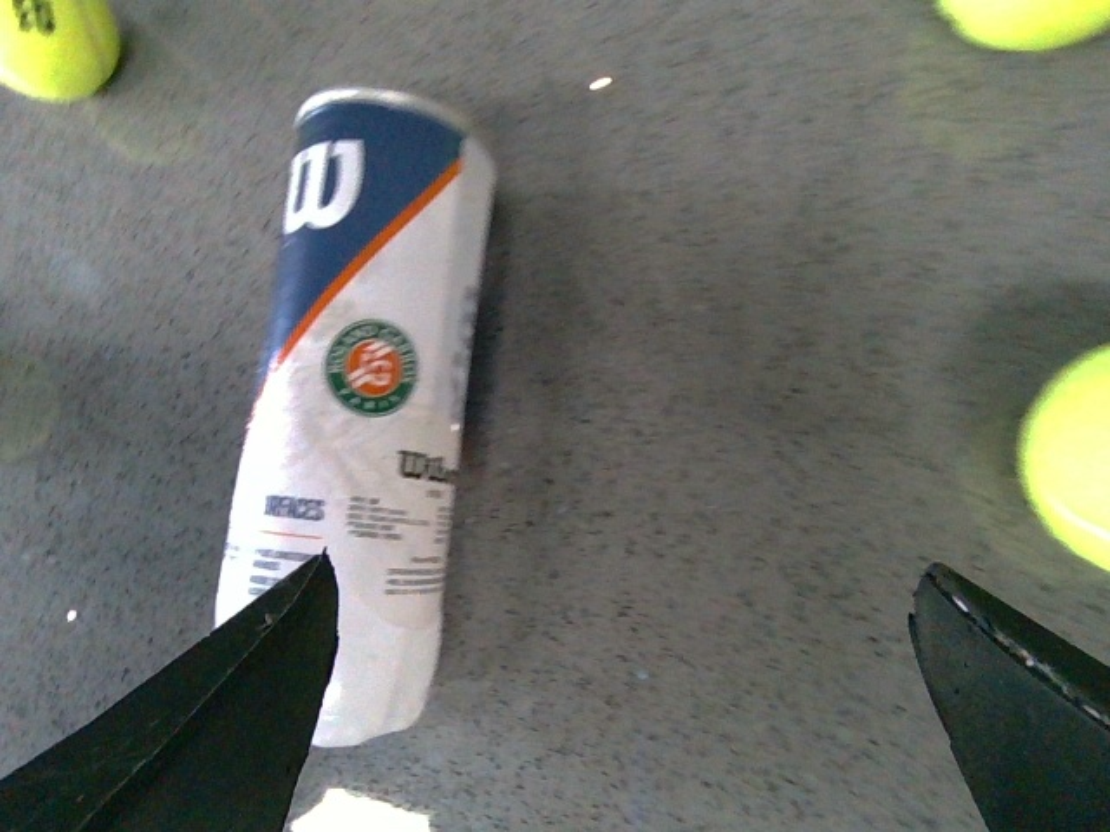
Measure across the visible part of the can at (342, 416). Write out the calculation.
Physical size ≈ 6.7 cm
Edge pixels: (253, 406), (460, 431)
Apparent size = √((460 - 253)² + (431 - 406)²) = 209 px
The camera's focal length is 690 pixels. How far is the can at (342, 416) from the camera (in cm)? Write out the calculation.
Distance = focal length · physical size / apparent size = 690 · 6.7 / 209 = 22.1 cm
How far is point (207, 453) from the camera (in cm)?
31.1
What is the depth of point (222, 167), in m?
0.344
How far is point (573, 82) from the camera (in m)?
0.293
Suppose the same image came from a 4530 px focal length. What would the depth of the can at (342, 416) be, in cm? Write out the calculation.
Distance = focal length · physical size / apparent size = 4530 · 6.7 / 209 = 145.2 cm
